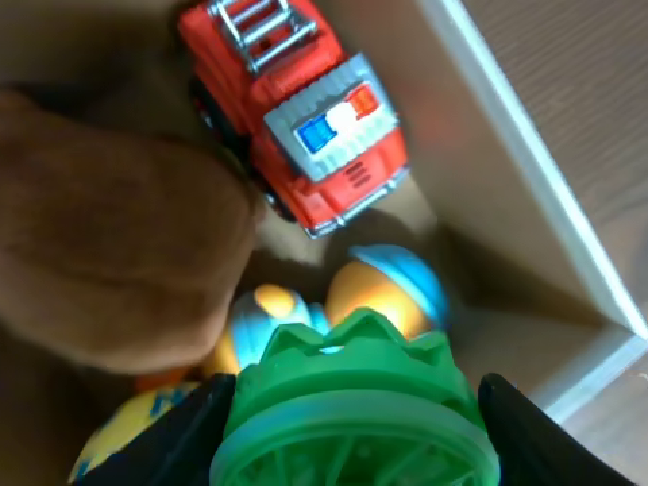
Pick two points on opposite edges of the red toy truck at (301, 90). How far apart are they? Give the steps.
True span ≈ 5.8 cm
Opposite edges: (229, 147), (347, 55)
Apparent span = sqrt((347 - 229)^2 + (147 - 55)^2) = 150 px
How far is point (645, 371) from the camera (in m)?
0.250
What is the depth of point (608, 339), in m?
0.134
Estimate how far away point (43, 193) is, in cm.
12.0
